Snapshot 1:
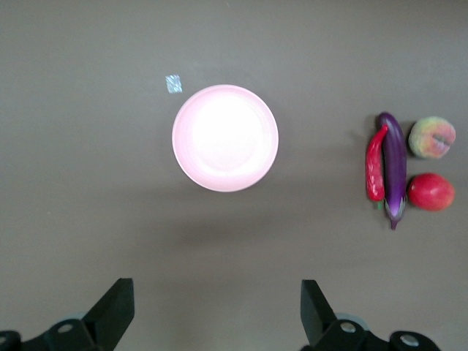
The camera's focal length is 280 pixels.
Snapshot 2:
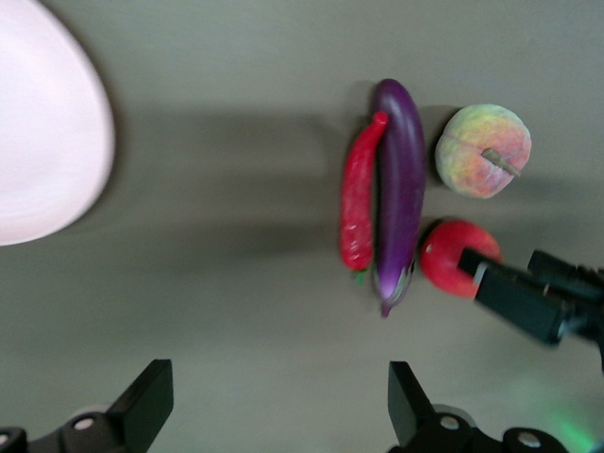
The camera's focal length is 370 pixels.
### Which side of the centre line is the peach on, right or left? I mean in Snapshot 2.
right

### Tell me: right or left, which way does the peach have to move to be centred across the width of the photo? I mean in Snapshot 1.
left

